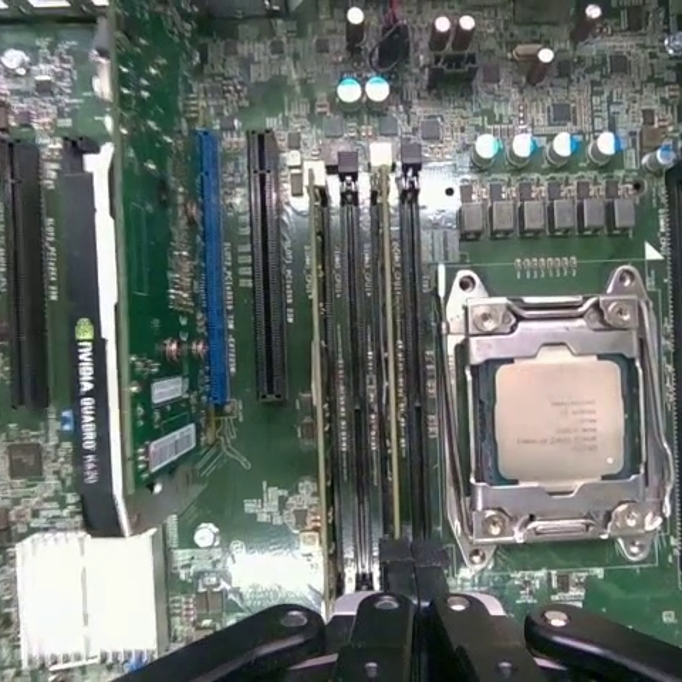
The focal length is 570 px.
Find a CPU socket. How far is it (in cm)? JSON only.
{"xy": [550, 394], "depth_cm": 18.8}
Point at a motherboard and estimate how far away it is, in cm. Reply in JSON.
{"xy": [158, 411], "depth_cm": 13.9}
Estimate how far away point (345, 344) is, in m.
0.192
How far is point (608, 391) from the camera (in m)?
0.189
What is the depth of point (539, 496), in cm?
18.9
